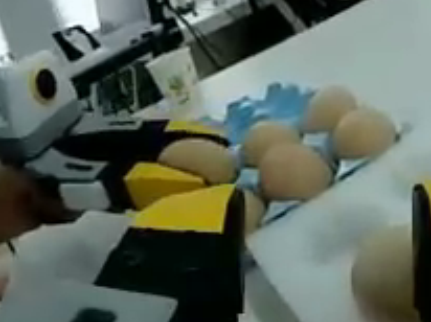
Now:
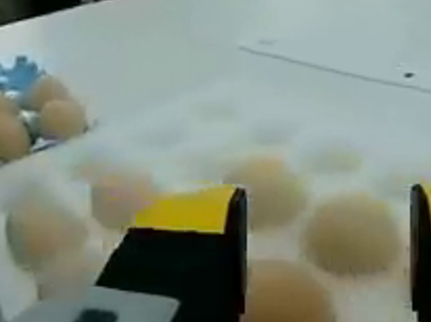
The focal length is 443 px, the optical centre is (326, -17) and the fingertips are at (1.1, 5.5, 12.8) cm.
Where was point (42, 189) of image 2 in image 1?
[374, 219]
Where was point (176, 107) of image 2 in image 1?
out of view
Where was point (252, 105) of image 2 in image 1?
out of view
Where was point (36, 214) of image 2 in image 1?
[378, 251]
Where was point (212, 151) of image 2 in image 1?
out of view
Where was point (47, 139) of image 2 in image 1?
[352, 160]
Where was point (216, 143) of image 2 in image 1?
out of view
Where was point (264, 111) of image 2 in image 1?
out of view
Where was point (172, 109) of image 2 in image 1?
out of view
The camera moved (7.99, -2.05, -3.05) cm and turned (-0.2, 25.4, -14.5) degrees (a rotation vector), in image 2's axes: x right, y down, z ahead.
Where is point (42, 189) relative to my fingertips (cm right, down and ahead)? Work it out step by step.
Match in image 1: (374, 219)
Lens distortion: too large to triangulate
Depth ≈ 19.5 cm
Right of the camera ≈ -16.3 cm
Down from the camera ≈ 11.8 cm
From the fingertips = (right, down, depth) - fingertips = (-16.3, 11.8, 19.5) - (1.1, 5.5, 12.8) = (-17.4, 6.3, 6.7) cm
Is that point where the fingertips would close? no
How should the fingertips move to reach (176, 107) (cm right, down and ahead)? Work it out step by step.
Match in image 1: out of view, so can't triangulate
Depth ≈ 31.3 cm
Right of the camera ≈ -11.4 cm
Down from the camera ≈ 9.5 cm
From the fingertips = (right, down, depth) - fingertips = (-11.4, 9.5, 31.3) - (1.1, 5.5, 12.8) = (-12.5, 4.0, 18.5) cm
Is that point where the fingertips would close? no
